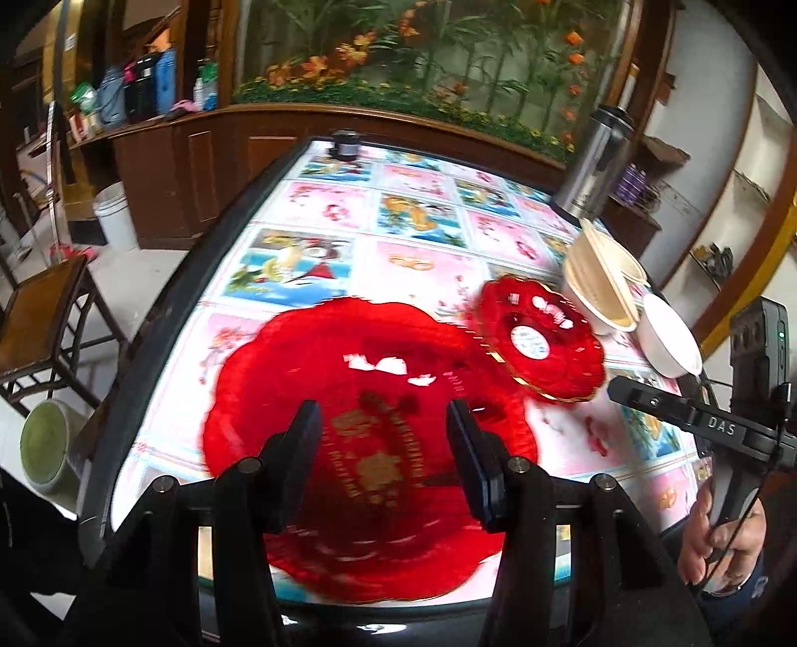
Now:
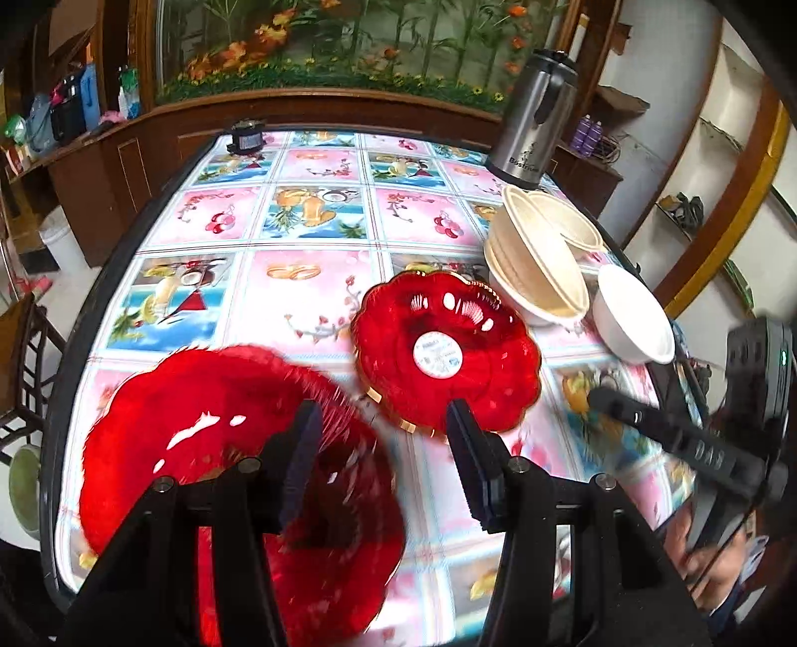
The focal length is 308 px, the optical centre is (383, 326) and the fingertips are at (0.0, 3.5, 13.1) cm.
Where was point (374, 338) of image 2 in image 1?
[487, 321]
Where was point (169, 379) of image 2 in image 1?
[328, 319]
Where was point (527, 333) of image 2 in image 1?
[594, 336]
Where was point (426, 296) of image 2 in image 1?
[521, 297]
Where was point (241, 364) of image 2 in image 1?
[400, 316]
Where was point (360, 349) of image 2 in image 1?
[478, 328]
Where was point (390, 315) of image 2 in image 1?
[497, 307]
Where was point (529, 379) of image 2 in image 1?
[596, 370]
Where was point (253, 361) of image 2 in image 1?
[412, 316]
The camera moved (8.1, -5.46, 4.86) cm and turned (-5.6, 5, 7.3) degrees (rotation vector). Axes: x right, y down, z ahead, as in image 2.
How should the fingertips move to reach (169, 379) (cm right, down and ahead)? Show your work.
Same point in image 1: (328, 319)
Lens distortion: too large to triangulate
Depth by eye ≈ 17.0 cm
Right of the camera ≈ -14.6 cm
Down from the camera ≈ 3.7 cm
From the fingertips = (right, down, depth) - fingertips = (-14.6, 3.7, 17.0) - (0.0, 3.5, 13.1) = (-14.6, 0.2, 3.9) cm
Would the fingertips close on that exact spot? no
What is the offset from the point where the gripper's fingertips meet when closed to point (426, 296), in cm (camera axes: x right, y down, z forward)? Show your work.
Same point in image 1: (521, 297)
Lens distortion: too large to triangulate
Depth by eye ≈ 28.2 cm
Right of the camera = (x - centre x) * depth / focal length = (426 - 383) * 28.2 / 308 = 3.9 cm
Down from the camera = (y - centre y) * depth / focal length = (296 - 326) * 28.2 / 308 = -2.7 cm
From the fingertips = (right, down, depth) - fingertips = (3.9, -2.7, 28.2) - (0.0, 3.5, 13.1) = (3.9, -6.2, 15.1) cm
Would the fingertips close on that exact spot? no
